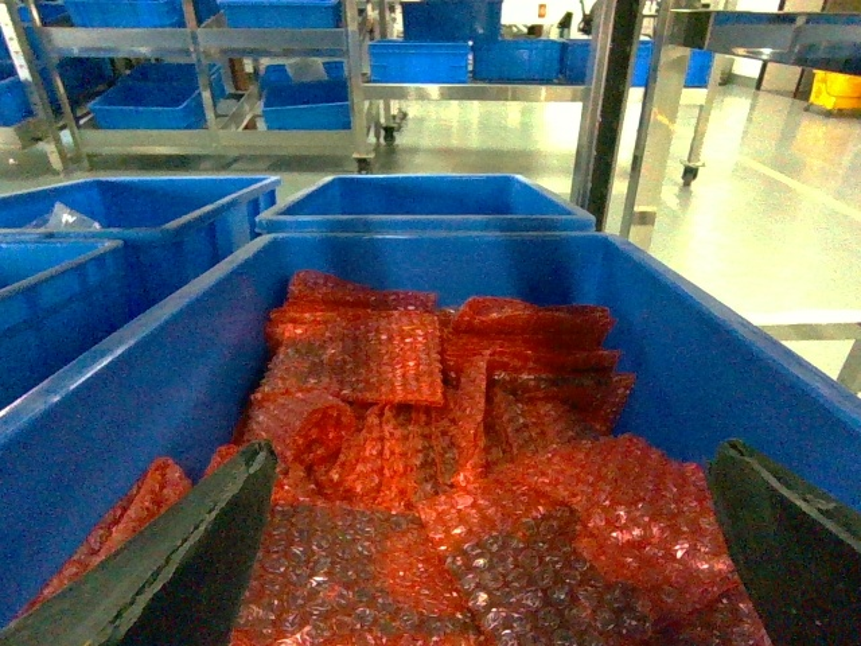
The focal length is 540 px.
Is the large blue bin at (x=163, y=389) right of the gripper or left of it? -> left
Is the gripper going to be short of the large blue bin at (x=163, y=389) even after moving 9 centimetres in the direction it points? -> Yes.
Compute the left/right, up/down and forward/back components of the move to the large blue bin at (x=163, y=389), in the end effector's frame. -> 16.7 centimetres to the left, then 10.8 centimetres down, then 16.8 centimetres forward.
